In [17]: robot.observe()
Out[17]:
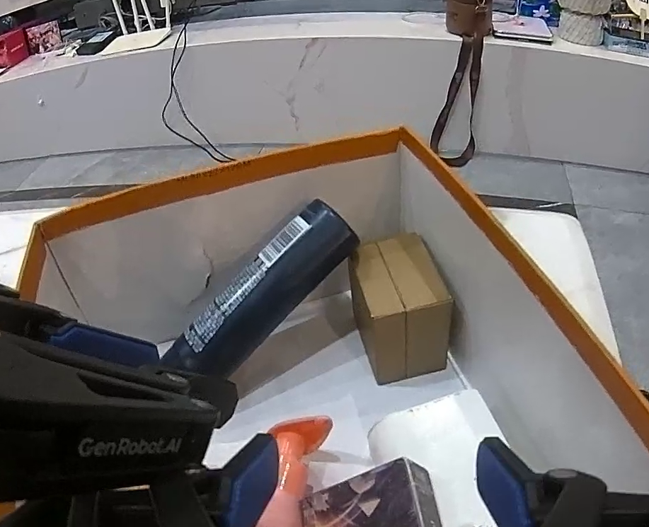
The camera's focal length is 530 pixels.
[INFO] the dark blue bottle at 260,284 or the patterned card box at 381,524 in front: The patterned card box.
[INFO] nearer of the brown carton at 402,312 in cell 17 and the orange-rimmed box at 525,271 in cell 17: The orange-rimmed box.
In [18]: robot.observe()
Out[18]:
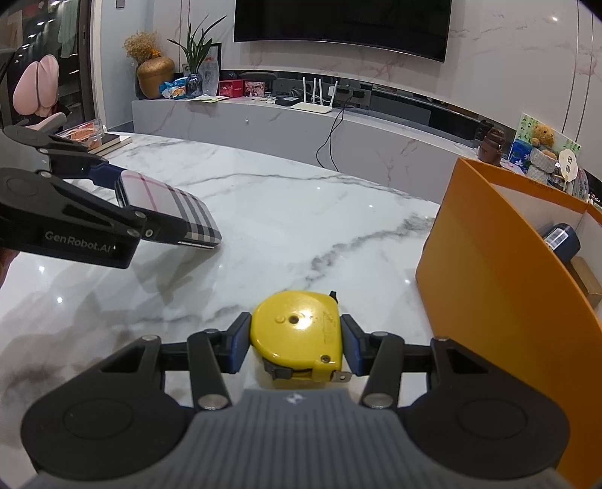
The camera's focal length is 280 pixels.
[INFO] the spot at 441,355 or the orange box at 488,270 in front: The spot at 441,355.
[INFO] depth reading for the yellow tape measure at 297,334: 4.9 inches.
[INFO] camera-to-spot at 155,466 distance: 1.4 inches.
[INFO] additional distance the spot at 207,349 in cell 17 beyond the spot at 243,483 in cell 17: 6.6 inches.
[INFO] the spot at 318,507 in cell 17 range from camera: 8.3 inches.
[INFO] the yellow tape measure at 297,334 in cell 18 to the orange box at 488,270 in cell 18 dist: 4.8 inches.
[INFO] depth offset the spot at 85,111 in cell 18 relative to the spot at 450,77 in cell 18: 27.7 inches.
